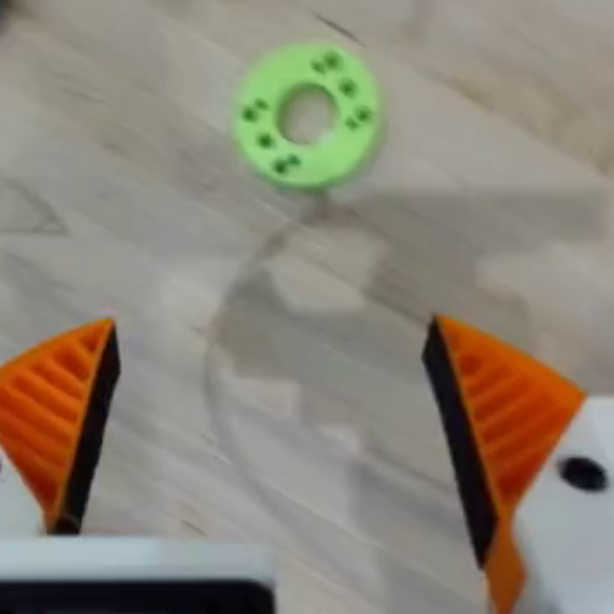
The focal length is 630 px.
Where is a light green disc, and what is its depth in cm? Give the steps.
Pixel: (307, 66)
Endpoints: (236, 116), (380, 116)
Span in the image = 380 - 236 = 144 px
Real span: about 8.7 cm
Depth = focal length * real span / span in the image = 630 * 8.7 / 144 = 38.1 cm
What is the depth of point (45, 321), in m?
0.437
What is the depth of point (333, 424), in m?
0.424
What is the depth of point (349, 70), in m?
0.379
